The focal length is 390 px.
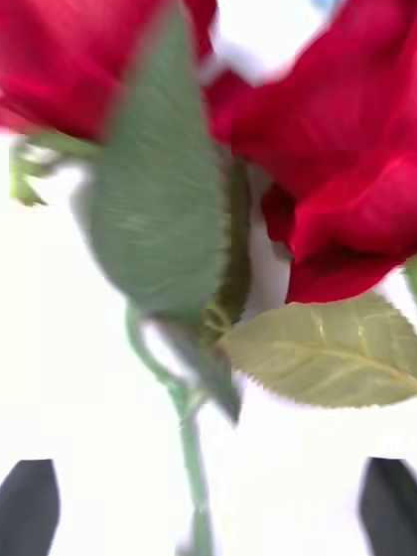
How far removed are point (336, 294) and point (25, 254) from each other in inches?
4.06

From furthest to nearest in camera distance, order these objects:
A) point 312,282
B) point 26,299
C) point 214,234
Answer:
point 26,299, point 312,282, point 214,234

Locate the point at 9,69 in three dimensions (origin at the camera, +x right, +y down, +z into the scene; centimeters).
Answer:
(-4.4, -4.6, 8.5)

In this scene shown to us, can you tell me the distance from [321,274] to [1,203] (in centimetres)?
11.0

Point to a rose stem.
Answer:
[196, 477]

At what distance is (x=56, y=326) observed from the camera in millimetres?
133

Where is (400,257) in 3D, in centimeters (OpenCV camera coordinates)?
(4.6, -0.5, 9.2)

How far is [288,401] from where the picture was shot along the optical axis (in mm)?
134

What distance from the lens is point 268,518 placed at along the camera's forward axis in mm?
130

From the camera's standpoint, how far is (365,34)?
0.08 meters

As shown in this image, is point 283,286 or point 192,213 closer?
point 192,213

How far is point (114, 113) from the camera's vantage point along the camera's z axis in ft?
0.27

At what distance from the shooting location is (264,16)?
145 mm

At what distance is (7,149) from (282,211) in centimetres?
9.9

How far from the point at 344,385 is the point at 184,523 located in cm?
7.0

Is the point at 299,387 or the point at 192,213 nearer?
the point at 192,213

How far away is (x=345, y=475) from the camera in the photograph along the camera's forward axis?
0.434 ft

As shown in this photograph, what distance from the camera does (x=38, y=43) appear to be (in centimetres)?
8.3
